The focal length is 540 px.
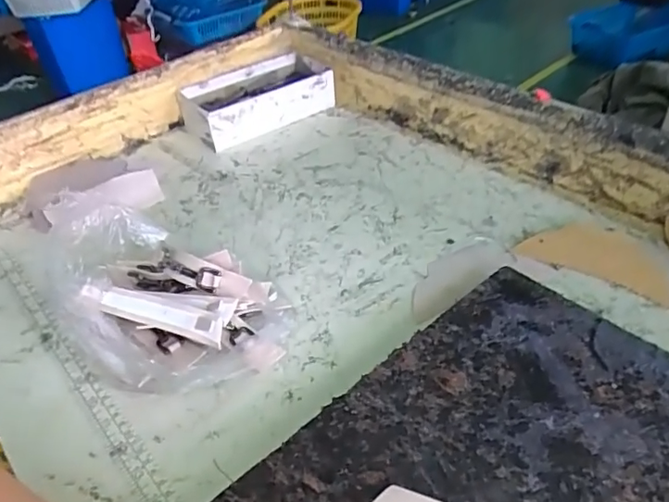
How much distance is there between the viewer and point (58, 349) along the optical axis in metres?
0.446

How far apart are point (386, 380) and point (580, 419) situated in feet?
0.405

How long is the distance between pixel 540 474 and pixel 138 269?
1.163 feet

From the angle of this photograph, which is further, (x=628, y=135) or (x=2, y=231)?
(x=2, y=231)

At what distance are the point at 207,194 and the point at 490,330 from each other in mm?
355

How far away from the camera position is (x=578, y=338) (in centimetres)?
38.4

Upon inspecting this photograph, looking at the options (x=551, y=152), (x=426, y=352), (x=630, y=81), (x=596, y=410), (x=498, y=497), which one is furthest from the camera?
(x=630, y=81)

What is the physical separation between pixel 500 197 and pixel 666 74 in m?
1.506

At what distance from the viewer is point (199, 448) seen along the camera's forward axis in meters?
0.371

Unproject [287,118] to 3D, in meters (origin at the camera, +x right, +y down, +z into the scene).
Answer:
(-0.062, -0.176, 0.718)

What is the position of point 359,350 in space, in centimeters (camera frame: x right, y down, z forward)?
(2.0, 7.6, 41.5)

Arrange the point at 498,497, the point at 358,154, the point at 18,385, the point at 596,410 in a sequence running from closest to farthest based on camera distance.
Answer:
the point at 498,497 → the point at 596,410 → the point at 18,385 → the point at 358,154

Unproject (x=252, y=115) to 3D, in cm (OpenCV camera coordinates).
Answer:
(-10.5, -17.4, 69.3)

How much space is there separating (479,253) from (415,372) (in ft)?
0.537

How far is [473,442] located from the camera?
332 mm

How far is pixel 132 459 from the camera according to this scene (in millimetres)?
366

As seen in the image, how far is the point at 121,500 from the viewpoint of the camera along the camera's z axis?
34.6 cm

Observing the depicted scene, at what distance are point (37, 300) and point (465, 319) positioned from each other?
1.237 ft

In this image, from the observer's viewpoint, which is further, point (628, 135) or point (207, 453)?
point (628, 135)

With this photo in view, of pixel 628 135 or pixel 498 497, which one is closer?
pixel 498 497

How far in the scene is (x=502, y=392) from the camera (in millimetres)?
358

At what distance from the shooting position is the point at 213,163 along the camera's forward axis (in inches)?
26.05

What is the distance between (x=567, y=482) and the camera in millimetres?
308
